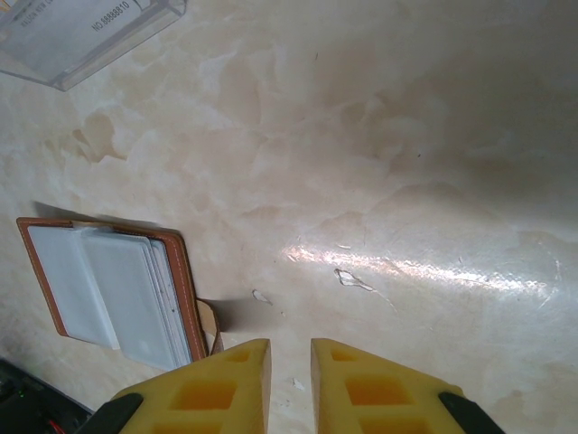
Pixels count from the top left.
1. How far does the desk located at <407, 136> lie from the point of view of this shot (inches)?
4.6in
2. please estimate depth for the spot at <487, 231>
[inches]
4.6in
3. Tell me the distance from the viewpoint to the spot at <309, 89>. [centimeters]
12.9cm
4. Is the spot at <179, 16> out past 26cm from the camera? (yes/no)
No
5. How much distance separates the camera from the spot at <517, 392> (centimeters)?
13.1cm
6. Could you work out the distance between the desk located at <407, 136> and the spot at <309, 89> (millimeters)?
39mm
